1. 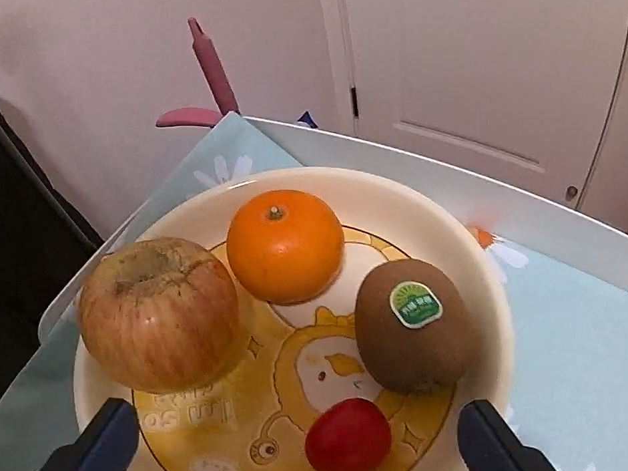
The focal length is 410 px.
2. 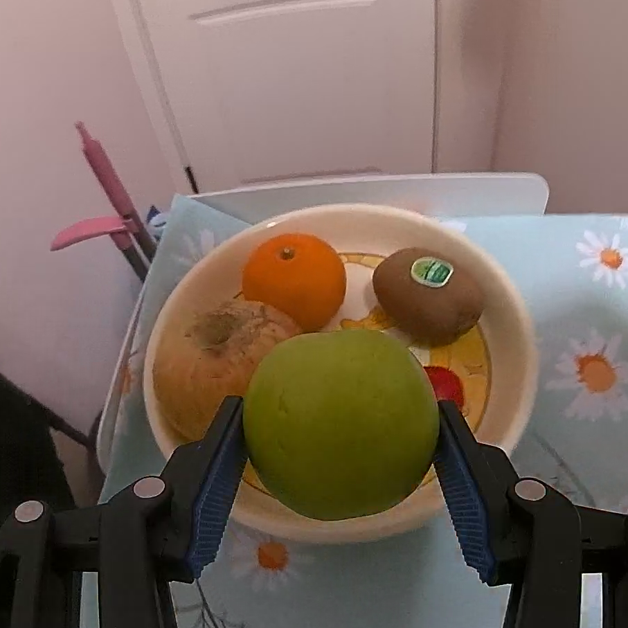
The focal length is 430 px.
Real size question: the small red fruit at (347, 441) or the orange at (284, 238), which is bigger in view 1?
orange

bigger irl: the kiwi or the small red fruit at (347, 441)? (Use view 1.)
kiwi

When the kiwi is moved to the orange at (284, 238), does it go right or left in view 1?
left

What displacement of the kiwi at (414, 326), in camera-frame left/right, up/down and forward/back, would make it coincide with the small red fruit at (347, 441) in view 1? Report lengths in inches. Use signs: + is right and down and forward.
(-1.0, +1.6, -0.4)

